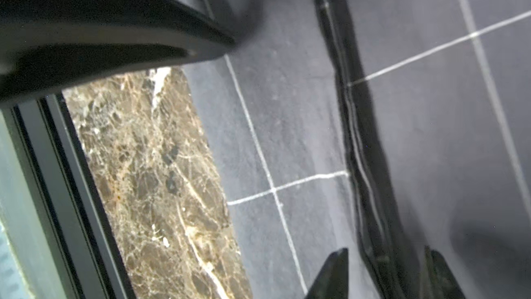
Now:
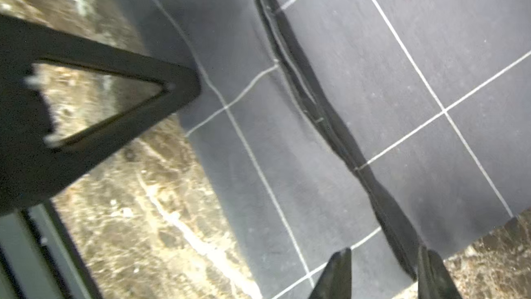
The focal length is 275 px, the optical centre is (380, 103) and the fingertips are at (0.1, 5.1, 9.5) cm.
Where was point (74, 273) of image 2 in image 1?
[115, 268]
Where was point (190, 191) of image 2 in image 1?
[226, 249]
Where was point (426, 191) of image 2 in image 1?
out of view
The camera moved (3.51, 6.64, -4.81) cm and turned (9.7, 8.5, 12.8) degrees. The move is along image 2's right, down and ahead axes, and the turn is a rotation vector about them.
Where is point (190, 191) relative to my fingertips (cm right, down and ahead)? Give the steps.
In image 1: (226, 249)
Lens distortion: small
With the camera's turn undone = (226, 249) rotated by (-9.7, -8.5, -12.8) degrees = (194, 380)
Parallax in y = 380 − 191 = 189 px
Pixels from centre = 380 − 103 = 277 px
Depth = (focal length × move down − pixels from centre × move ahead) ÷ parallax = (275 × 6.64 − 277 × (-4.81)) ÷ 189 = (1826 − (-1332.37)) ÷ 189 = 3158.37 ÷ 189 = 16.7 cm
Right of the camera ≈ -11.6 cm
Down from the camera ≈ 5.0 cm
Offset = (right, down, depth) − fingertips = (-11.6, 5.0, 16.7) − (0.1, 5.1, 9.5) = (-11.7, -0.1, 7.2) cm
Would the fingertips close on that exact spot? no
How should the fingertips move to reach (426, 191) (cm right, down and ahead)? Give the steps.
In image 1: out of view, so can't triangulate
Estimated depth ≈ 14.8 cm
Right of the camera ≈ 2.4 cm
Down from the camera ≈ 4.4 cm
Offset = (right, down, depth) − fingertips = (2.4, 4.4, 14.8) − (0.1, 5.1, 9.5) = (2.3, -0.7, 5.3) cm
Would the fingertips close on that exact spot? no
